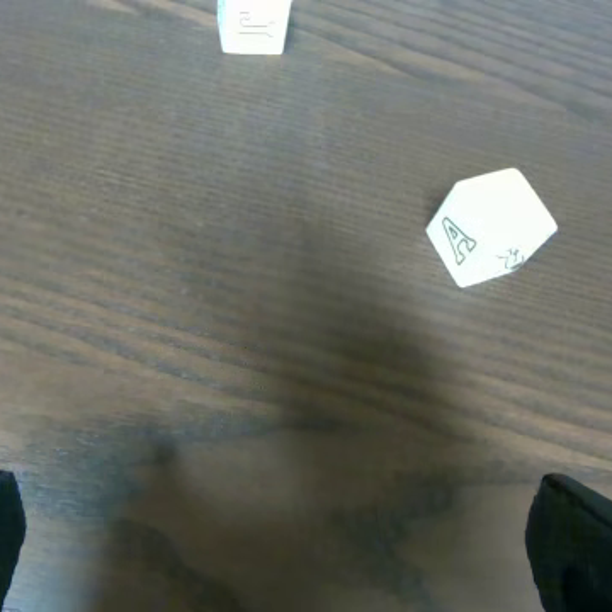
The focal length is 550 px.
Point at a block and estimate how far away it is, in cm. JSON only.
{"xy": [492, 226], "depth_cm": 19.5}
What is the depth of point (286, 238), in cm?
21.7
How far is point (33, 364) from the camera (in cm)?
18.1
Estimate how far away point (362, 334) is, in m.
0.202
